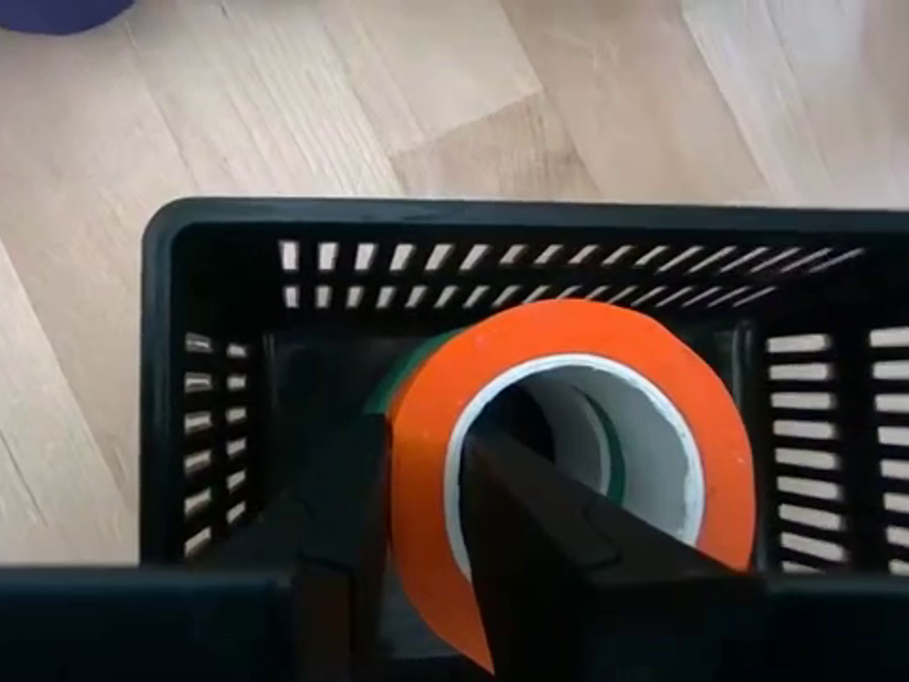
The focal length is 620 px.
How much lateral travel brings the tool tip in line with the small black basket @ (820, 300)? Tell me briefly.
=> Something like 92 millimetres to the right.
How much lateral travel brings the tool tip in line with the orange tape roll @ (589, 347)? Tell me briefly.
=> Something like 24 millimetres to the right.
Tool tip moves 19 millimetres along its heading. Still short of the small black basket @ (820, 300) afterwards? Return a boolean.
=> true
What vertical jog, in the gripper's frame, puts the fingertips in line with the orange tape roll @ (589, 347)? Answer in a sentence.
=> You need 21 millimetres up.
